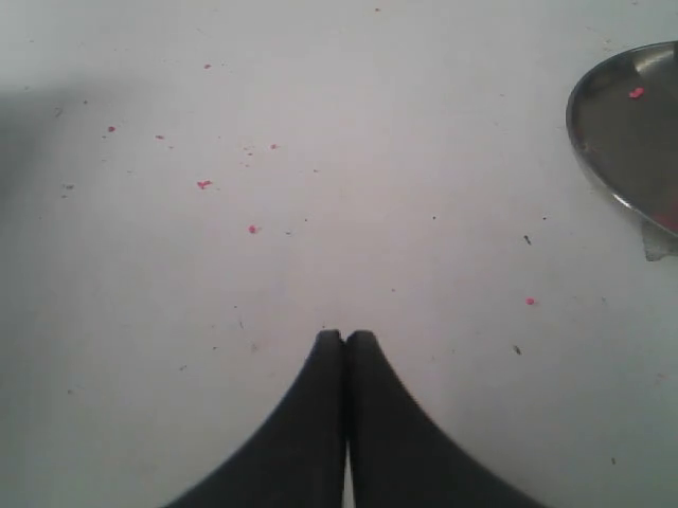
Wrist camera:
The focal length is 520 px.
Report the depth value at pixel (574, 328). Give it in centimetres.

25.8 centimetres.

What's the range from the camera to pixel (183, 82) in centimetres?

46.8 centimetres.

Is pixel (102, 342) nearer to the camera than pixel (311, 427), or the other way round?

Pixel (311, 427).

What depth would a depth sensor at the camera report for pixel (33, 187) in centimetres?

37.2 centimetres.

